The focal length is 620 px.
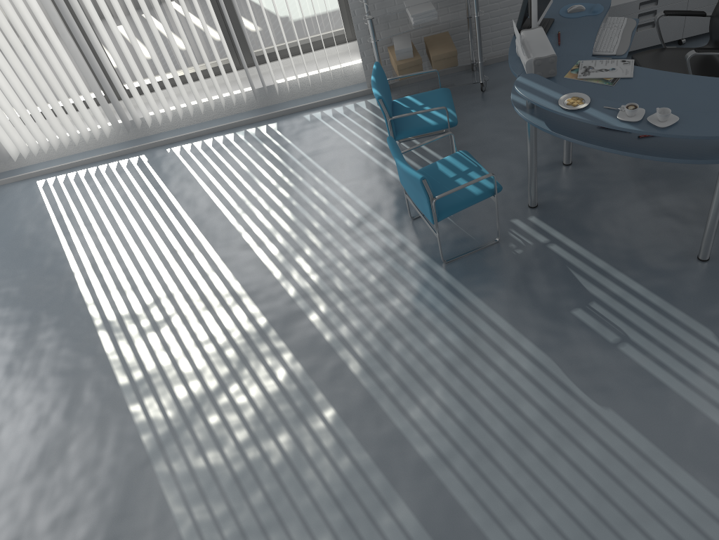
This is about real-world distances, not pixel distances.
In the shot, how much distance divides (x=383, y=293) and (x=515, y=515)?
154 centimetres

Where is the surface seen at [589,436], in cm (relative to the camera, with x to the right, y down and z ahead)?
(109, 79, 295)

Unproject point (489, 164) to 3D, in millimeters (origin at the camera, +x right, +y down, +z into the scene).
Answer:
(941, -764, 4500)

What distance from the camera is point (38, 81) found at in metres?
5.24

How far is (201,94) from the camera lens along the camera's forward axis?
18.9 feet

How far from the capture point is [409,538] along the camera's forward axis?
9.18 ft

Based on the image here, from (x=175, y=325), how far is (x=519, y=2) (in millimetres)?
3743

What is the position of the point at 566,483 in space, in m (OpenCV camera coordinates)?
(0.94, 0.97, 2.82)

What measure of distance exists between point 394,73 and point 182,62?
1.81 m

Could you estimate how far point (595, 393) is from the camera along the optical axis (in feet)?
10.1

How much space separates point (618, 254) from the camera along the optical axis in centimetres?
367

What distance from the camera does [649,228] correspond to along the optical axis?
3.76 meters

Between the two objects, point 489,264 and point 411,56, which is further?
point 411,56

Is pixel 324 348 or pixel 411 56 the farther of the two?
pixel 411 56

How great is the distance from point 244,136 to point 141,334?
2180 mm

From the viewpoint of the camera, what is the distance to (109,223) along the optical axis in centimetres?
500

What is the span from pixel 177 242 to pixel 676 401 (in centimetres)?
342

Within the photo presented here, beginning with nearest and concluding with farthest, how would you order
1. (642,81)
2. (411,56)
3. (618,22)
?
(642,81), (618,22), (411,56)

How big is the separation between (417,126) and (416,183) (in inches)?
36.9

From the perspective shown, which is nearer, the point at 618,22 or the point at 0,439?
the point at 0,439

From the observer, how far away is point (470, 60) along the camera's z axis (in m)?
4.98

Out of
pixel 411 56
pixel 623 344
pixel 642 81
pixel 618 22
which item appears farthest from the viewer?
pixel 411 56

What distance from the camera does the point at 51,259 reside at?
4.82m
